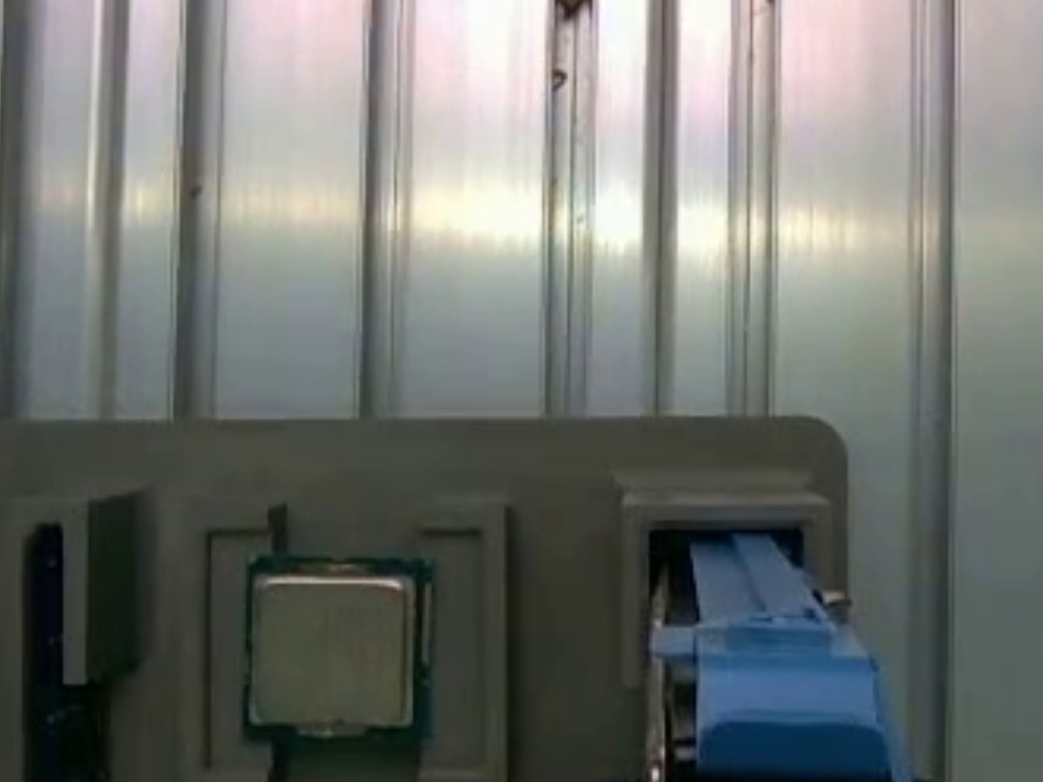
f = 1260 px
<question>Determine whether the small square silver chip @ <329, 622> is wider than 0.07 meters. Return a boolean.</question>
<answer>False</answer>
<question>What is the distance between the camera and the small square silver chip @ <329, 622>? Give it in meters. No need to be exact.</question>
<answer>0.25 meters</answer>
